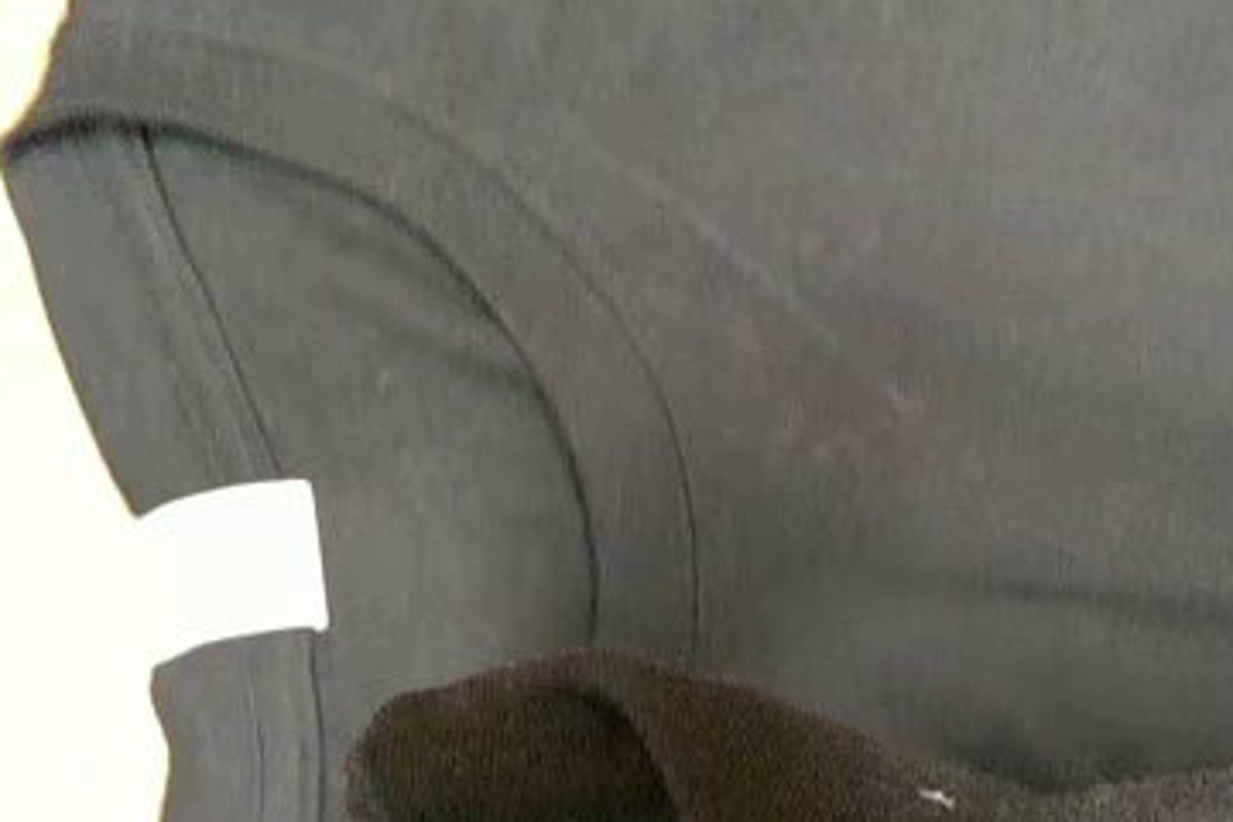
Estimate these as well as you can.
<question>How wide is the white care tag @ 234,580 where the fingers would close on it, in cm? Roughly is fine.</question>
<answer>3</answer>
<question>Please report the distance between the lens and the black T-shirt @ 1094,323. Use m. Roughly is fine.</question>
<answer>0.22</answer>
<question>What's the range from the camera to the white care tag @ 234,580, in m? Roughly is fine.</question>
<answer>0.21</answer>
